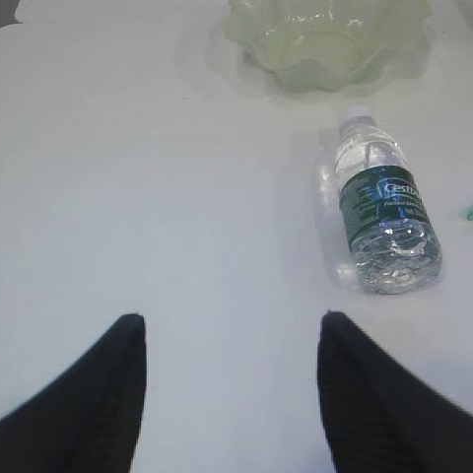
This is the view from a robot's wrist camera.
In this picture, the bottle seen at (393, 243) is left of the gripper or right?
right
Forward distance along the gripper's pointing direction, fingertips to the bottle seen at (393, 243)? I need it in cm. Just the number.
20.9
Determine whether the green label seen at (380, 194) is positioned to the right of the gripper in the frame.
yes
How much further along its pointing direction must the tool tip go to reach the level of the green label seen at (380, 194)? I need it in cm. Just the number.
24.3
